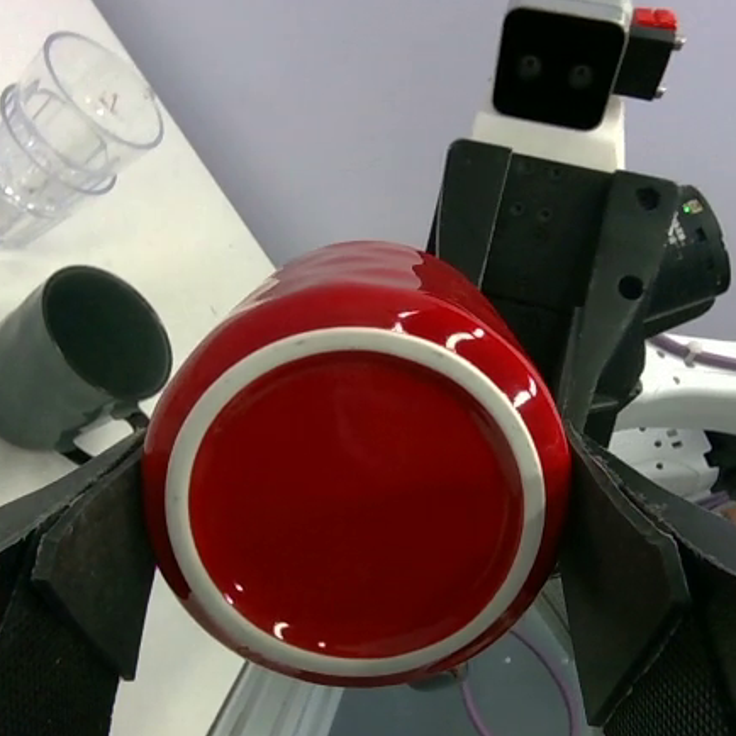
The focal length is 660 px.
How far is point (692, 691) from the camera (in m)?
0.073
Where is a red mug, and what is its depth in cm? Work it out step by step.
Position in the image: (356, 453)
Endpoints: (209, 631), (507, 332)
Apparent size = sqrt((507 - 209)**2 + (631 - 332)**2) = 422 px
Real size ~ 7.6 cm
Distance = focal length * real size / apparent size = 660 * 7.6 / 422 = 11.9 cm
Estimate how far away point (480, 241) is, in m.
0.215
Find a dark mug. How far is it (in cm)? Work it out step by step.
Position in the image: (107, 343)
Endpoints: (5, 440), (145, 300)
Apparent size = sqrt((145 - 5)**2 + (440 - 300)**2) = 198 px
Real size ~ 11.7 cm
Distance = focal length * real size / apparent size = 660 * 11.7 / 198 = 39.0 cm
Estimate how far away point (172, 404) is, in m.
0.114
